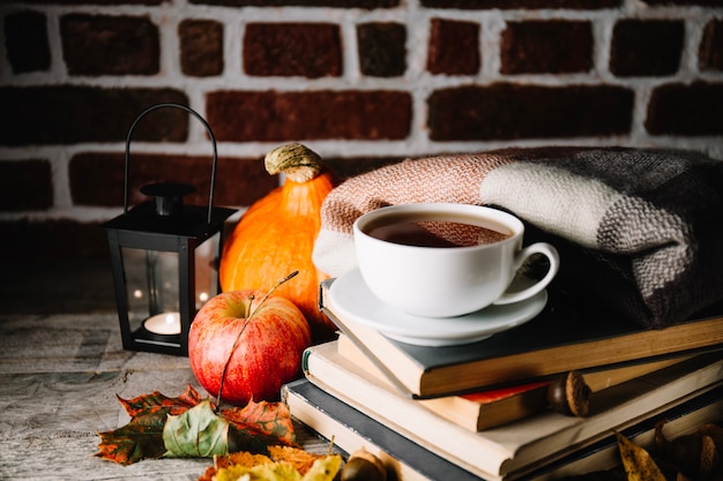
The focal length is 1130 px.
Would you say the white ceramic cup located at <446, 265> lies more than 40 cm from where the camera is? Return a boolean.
True
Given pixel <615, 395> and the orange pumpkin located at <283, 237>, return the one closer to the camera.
Pixel <615, 395>.
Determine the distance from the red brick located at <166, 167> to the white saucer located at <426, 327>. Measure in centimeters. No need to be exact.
Roughly 51 cm.
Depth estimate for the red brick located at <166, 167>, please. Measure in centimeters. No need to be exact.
Roughly 115 cm.
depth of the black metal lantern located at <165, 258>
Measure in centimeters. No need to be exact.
Roughly 93 cm.
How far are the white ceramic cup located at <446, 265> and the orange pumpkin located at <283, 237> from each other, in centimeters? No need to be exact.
Roughly 28 cm.
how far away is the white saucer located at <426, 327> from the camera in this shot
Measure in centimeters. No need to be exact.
Roughly 71 cm.
